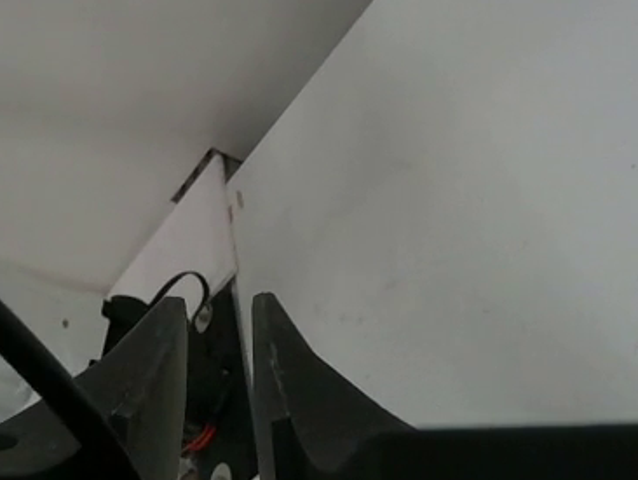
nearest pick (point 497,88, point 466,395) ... point 466,395
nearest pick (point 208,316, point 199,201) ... point 208,316
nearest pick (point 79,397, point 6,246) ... point 79,397
